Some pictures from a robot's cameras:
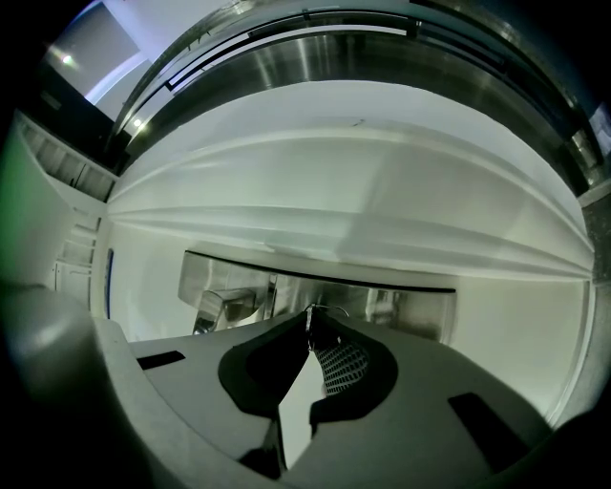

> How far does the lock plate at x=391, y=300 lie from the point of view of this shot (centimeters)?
10.7
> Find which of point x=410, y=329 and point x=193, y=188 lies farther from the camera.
point x=193, y=188
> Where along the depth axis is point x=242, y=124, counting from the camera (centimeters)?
14.2
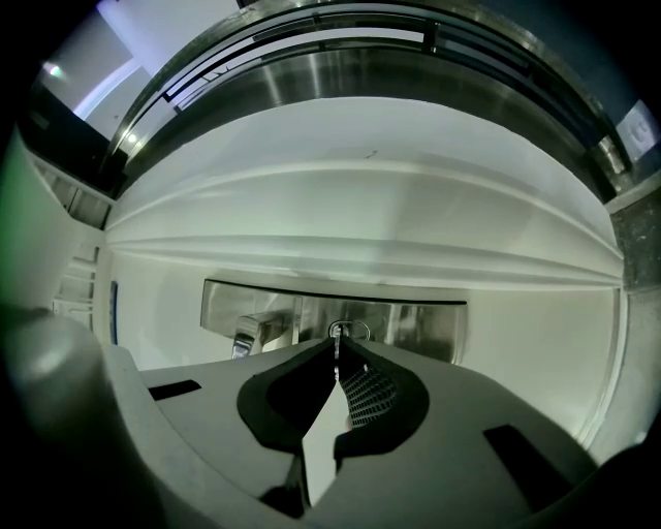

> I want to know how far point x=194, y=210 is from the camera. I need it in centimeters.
15.7
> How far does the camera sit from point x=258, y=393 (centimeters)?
4.3
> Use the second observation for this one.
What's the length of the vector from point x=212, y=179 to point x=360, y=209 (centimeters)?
18.2
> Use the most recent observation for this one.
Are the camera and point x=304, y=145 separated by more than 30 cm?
No.
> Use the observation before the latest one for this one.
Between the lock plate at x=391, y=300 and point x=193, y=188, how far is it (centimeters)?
23.5
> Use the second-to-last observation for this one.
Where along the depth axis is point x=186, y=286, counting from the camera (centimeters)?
15.6
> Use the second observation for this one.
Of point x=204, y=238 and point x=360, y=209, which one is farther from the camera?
point x=204, y=238
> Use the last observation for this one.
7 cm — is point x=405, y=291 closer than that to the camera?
No.
